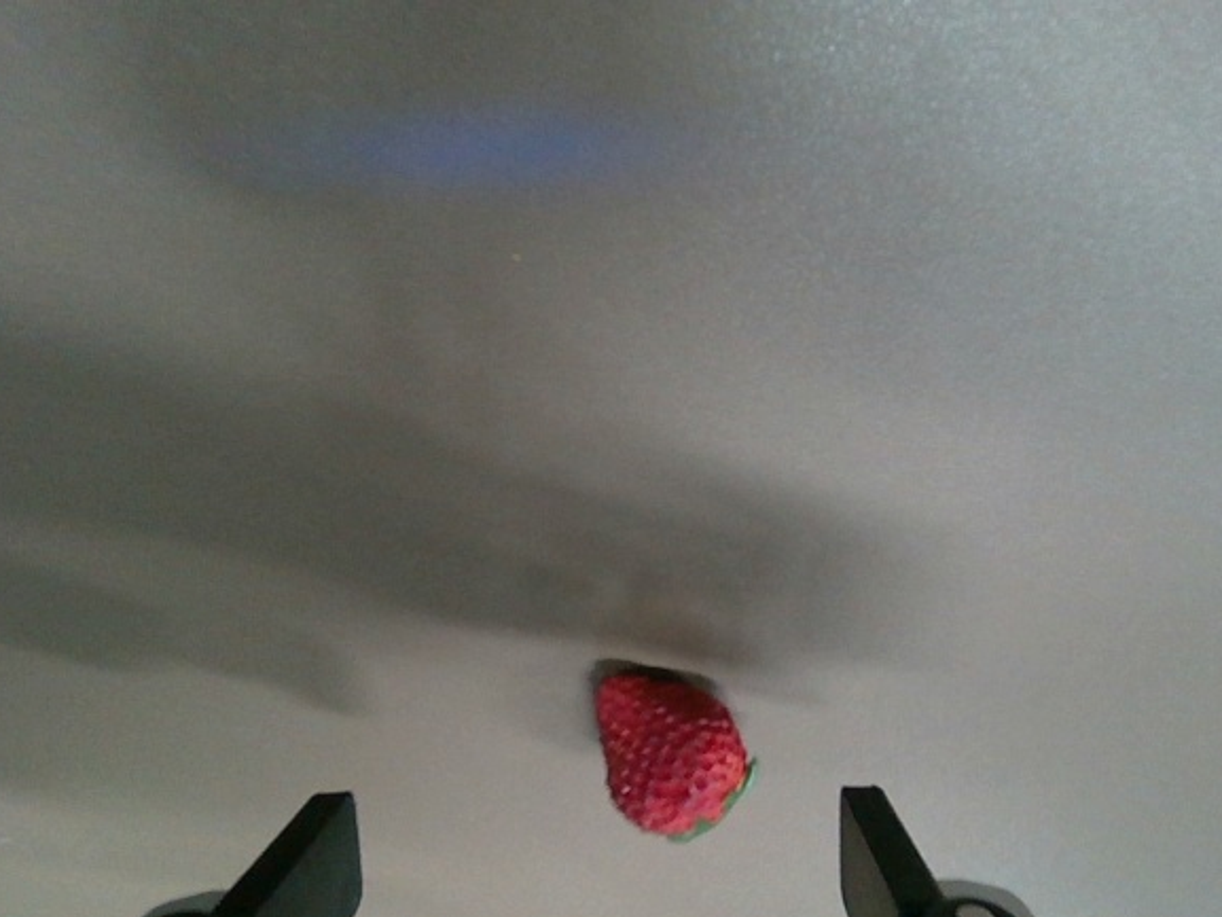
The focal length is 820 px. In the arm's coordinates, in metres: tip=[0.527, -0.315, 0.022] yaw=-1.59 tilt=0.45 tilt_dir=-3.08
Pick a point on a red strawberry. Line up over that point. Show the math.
Red strawberry: pixel (680, 767)
Where the gripper would land: (601, 742)
Gap right in the image ≈ 0.016 m
Gap up in the image ≈ 0.000 m
Image right, in the arm's axes = (cos(yaw), sin(yaw)) = (cos(-1.59), sin(-1.59)) = (-0.019, -1.000)
Image up, in the arm's axes = (-sin(yaw), cos(yaw)) = (1.000, -0.019)
Move = gap right × image right + gap up × image up = 0.016 × (-0.019, -1.000) + 0.000 × (1.000, -0.019) = (0.000, -0.016) m
Goal = tip + move = (0.527, -0.315) + (0.000, -0.016) = (0.527, -0.331) m
Length of the move = √(0.000² + (-0.016)²) = 0.016 m
Lined up already (within 0.02 m)? 0.016 < 0.02, so yes
